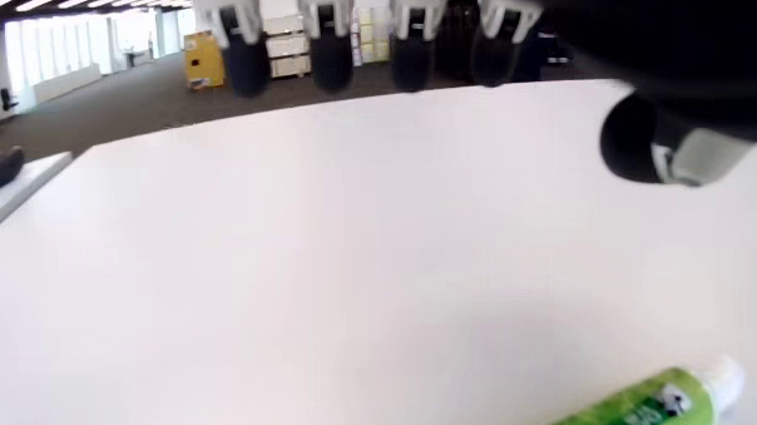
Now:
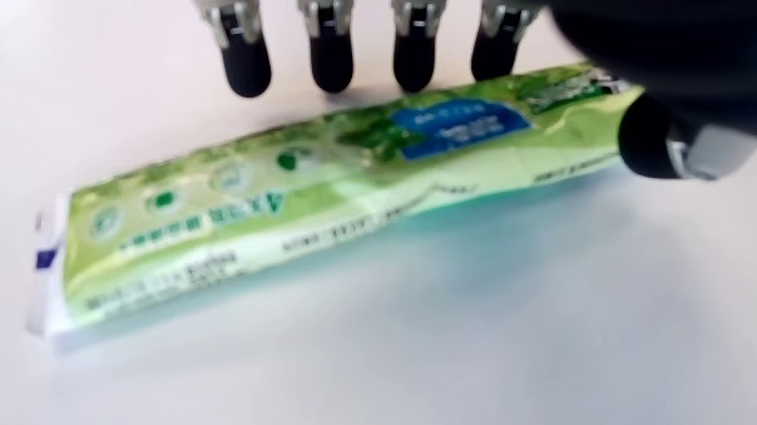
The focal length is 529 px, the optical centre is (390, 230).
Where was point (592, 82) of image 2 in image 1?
[659, 407]
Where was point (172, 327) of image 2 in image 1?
out of view
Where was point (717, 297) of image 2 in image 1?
out of view
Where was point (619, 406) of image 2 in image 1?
out of view
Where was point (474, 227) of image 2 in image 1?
out of view
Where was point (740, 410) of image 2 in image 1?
out of view
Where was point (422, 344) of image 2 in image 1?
out of view
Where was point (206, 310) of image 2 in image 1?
out of view
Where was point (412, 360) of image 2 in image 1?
out of view
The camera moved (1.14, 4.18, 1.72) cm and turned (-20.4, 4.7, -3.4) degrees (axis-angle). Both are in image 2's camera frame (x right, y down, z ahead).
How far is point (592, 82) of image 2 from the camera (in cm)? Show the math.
In image 1: (659, 407)
Lens distortion: too large to triangulate
Depth by eye ≈ 11.4 cm
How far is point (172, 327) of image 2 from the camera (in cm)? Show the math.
In image 1: out of view, so can't triangulate
Depth by eye ≈ 9.5 cm
